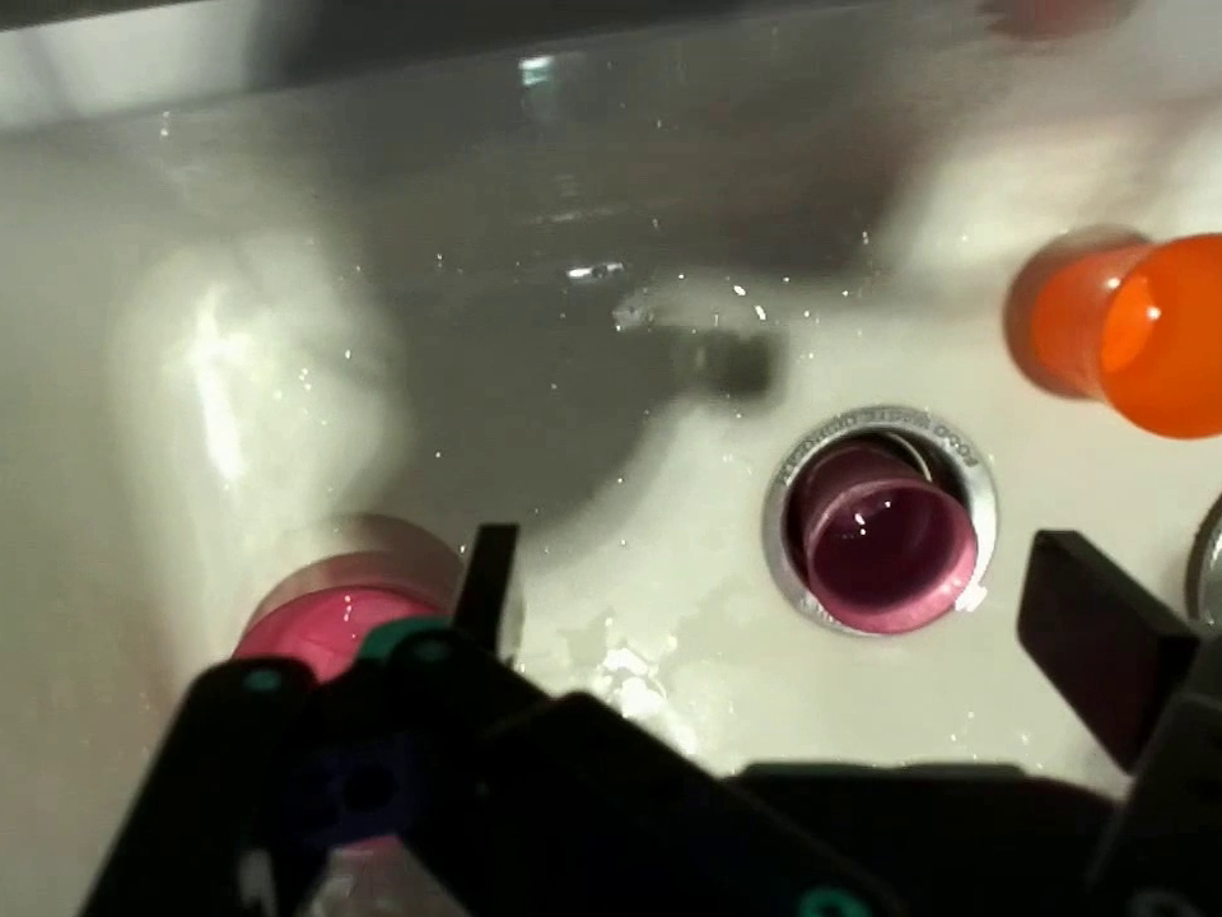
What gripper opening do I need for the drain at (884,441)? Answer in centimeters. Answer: about 11.1 cm
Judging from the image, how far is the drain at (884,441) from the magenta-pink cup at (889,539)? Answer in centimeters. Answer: about 4.6 cm
